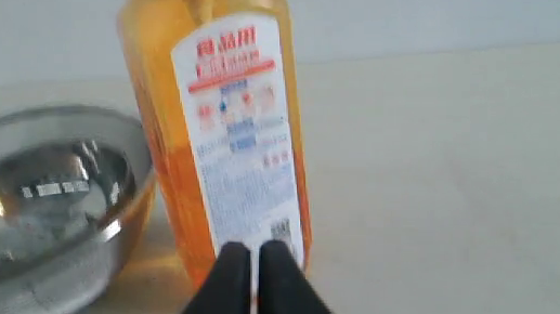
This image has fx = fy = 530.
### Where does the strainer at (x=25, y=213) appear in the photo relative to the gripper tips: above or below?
In the photo, the strainer at (x=25, y=213) is above the gripper tips.

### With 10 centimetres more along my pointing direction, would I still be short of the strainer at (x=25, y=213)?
yes

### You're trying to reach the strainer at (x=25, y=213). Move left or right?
The answer is left.

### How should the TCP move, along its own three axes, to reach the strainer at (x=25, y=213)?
Move the gripper 17.8 centimetres to the left, 12.9 centimetres down and 27.0 centimetres forward.

